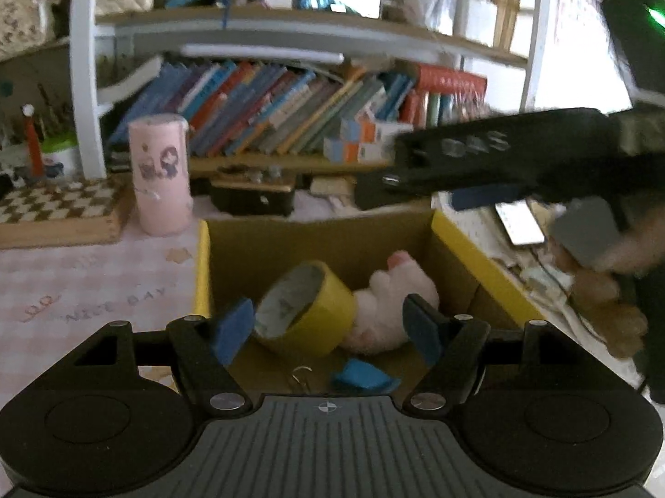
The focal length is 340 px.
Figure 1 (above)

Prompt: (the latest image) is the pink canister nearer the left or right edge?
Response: left

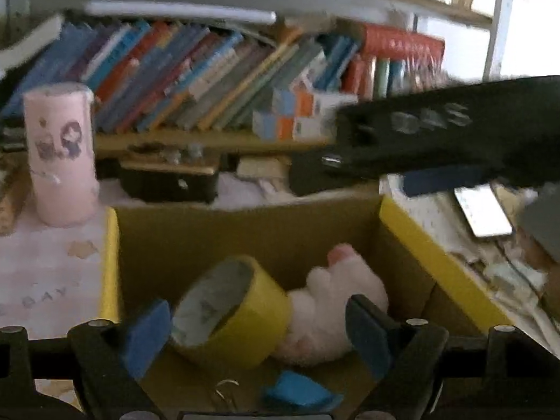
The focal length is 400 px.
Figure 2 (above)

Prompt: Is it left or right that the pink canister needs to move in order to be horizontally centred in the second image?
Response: right

